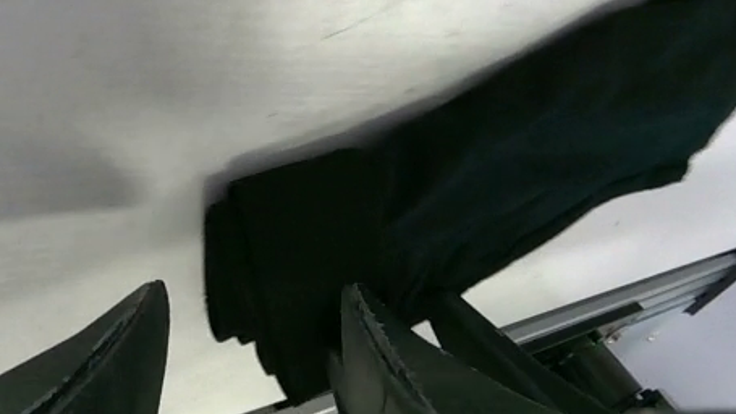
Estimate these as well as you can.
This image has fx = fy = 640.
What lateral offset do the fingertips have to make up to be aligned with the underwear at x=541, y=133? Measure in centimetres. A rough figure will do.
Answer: 9 cm to the right
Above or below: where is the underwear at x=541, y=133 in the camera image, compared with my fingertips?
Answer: Above
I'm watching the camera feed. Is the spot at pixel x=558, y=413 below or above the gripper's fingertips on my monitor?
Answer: Below
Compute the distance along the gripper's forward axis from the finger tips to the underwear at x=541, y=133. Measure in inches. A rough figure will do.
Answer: Approximately 3 in
